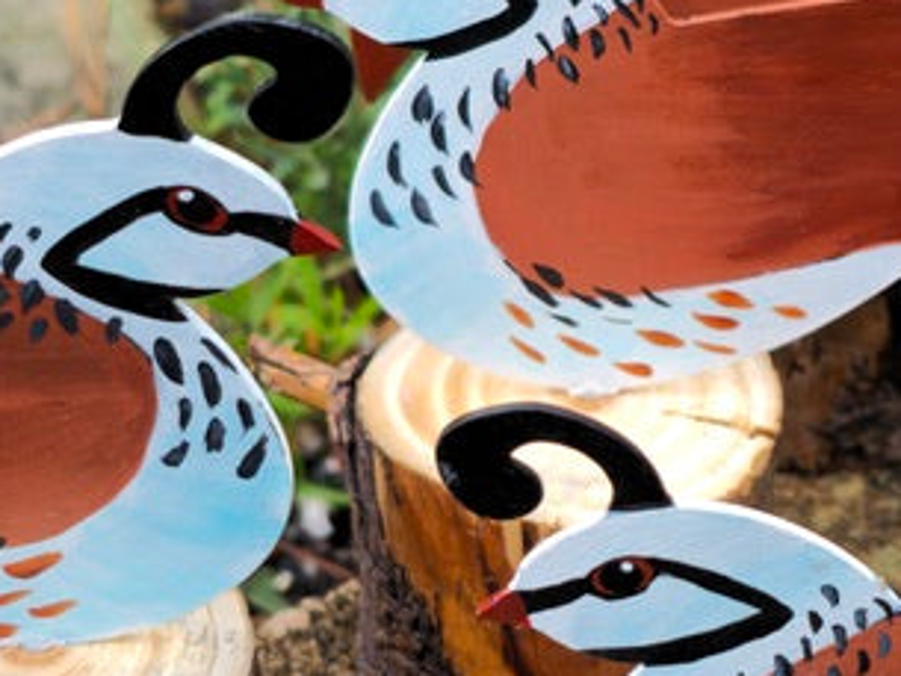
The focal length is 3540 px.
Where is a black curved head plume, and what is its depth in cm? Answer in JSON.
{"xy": [515, 482], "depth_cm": 62.2}
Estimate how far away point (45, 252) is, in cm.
65.1
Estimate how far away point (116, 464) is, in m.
0.67
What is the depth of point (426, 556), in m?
0.72
